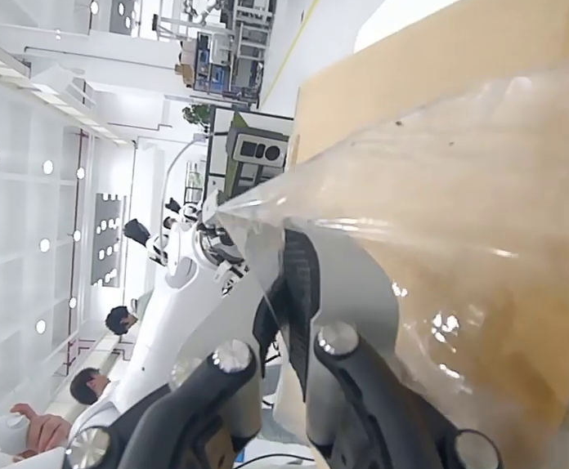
Estimate the true distance between pixel [133, 60] and pixel [135, 103].
a: 1.14 m b: 0.54 m
=> a: 1.14 m
What's the depth to pixel [47, 186]?
a: 13.38 m b: 28.84 m c: 62.18 m d: 6.20 m
=> d: 6.20 m
In this photo, does pixel [379, 407] lie less than 0.05 m from the point the shot was taken from?
a: Yes b: No
=> b: No
